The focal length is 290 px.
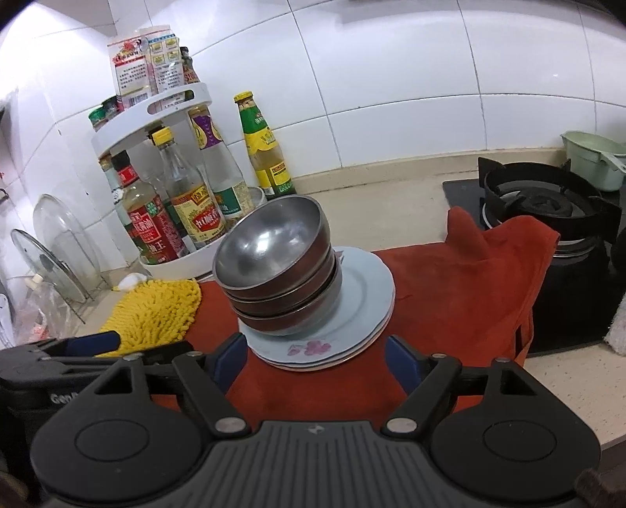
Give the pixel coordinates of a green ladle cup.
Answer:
(594, 156)

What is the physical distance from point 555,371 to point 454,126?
1.647 feet

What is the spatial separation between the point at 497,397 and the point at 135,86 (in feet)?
1.69

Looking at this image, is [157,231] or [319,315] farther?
[157,231]

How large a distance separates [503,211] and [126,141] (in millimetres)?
616

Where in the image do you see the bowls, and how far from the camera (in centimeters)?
(273,258), 27.3 centimeters

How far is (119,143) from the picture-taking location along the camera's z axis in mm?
404

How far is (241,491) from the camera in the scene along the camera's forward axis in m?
0.04

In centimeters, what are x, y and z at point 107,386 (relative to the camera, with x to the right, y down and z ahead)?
(-6.0, 3.3, 6.4)

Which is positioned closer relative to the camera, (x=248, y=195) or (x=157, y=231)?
(x=157, y=231)

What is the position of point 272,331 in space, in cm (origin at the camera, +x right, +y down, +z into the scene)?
(-3.7, 5.4, 25.9)

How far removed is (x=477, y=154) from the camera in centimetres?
50.8

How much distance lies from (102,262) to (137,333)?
0.32m

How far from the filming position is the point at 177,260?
0.45m

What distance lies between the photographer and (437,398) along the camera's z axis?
0.07 meters

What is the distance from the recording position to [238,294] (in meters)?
0.24

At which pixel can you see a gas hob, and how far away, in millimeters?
(547, 203), 325 millimeters

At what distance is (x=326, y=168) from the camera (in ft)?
2.05

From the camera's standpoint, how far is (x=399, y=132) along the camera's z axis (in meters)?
0.54

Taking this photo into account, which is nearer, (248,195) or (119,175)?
(119,175)
